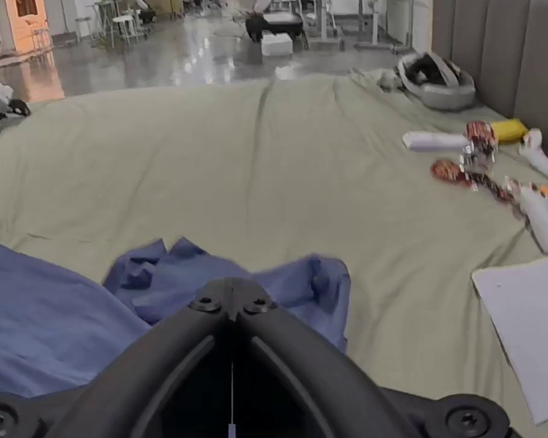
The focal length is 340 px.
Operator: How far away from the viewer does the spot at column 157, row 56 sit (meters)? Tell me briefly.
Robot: The camera sees the spot at column 157, row 56 at a depth of 3.745 meters.
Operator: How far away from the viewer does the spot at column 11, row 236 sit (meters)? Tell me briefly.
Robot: The camera sees the spot at column 11, row 236 at a depth of 0.456 meters.
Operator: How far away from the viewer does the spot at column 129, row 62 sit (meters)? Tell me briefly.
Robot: The camera sees the spot at column 129, row 62 at a depth of 3.610 meters.
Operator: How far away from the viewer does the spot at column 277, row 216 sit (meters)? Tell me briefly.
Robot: The camera sees the spot at column 277, row 216 at a depth of 0.512 meters.
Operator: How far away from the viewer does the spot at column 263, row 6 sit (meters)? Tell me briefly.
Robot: The camera sees the spot at column 263, row 6 at a depth of 3.619 meters.
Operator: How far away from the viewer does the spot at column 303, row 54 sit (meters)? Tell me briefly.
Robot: The camera sees the spot at column 303, row 54 at a depth of 3.310 meters.
